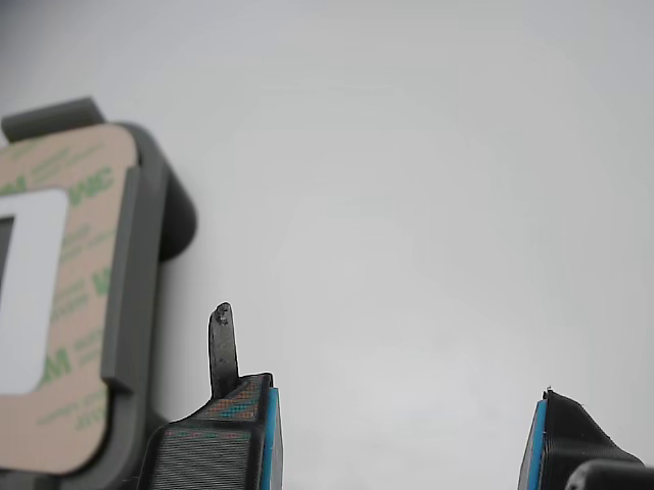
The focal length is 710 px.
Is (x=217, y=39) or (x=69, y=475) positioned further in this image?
(x=217, y=39)

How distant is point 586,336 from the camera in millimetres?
287

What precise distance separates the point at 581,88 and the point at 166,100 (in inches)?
8.98

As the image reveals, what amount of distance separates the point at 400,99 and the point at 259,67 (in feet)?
0.27

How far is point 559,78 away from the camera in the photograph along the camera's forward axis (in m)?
0.35

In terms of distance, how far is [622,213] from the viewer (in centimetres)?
30.8

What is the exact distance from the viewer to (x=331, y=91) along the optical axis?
362 mm

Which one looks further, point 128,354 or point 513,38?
point 513,38

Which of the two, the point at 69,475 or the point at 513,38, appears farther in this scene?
the point at 513,38

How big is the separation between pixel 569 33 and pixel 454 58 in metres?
0.07

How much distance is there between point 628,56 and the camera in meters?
0.35

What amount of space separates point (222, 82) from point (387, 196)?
0.396ft

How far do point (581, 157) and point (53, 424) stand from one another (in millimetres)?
268

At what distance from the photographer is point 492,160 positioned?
0.33 m

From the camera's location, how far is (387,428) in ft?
0.93

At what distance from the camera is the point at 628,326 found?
0.29 metres

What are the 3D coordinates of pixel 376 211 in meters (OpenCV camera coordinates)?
(0.017, -0.023, 0.328)

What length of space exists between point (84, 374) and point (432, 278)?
0.508 ft

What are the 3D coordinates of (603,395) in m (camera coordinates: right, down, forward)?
(0.112, 0.057, 0.275)

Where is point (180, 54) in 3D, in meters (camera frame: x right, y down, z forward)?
(-0.094, -0.122, 0.392)

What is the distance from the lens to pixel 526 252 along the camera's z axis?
0.31m
